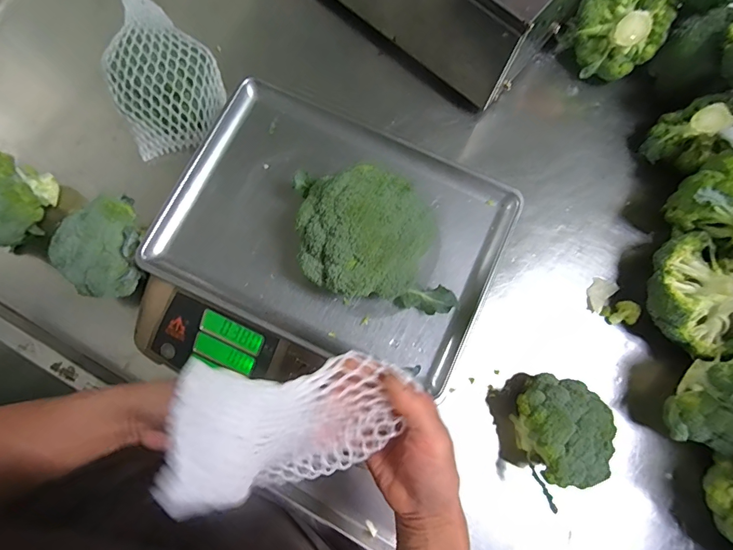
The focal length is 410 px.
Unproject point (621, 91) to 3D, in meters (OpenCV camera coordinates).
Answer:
(0.391, -0.282, 0.632)

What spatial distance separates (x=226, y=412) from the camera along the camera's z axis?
23.0cm

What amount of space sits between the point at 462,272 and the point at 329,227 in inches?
6.34

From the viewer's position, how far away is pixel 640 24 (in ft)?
1.777

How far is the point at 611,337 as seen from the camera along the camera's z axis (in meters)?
0.535

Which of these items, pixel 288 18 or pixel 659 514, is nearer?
pixel 659 514

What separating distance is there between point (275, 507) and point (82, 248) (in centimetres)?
33.0

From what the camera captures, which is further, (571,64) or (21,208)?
(571,64)

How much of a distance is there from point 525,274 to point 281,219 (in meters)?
0.325

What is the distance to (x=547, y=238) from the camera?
0.557 metres

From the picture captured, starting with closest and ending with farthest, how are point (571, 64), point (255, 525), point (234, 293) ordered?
point (255, 525) → point (234, 293) → point (571, 64)

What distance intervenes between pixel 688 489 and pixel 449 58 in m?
0.619

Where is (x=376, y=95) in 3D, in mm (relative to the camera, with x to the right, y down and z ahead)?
(15, -272, 622)

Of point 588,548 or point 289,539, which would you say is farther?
point 588,548

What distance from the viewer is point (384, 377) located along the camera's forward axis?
0.300m

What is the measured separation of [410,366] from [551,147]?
15.96 inches

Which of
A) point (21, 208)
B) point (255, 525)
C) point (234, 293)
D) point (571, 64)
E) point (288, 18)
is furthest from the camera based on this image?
point (288, 18)

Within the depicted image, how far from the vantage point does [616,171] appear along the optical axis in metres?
0.593

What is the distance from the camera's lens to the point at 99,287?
0.444 meters

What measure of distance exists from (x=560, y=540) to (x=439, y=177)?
17.83 inches

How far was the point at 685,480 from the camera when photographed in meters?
0.501

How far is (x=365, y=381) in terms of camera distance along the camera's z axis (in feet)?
0.986

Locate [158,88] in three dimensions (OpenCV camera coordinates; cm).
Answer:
(-25.4, -22.8, 50.2)
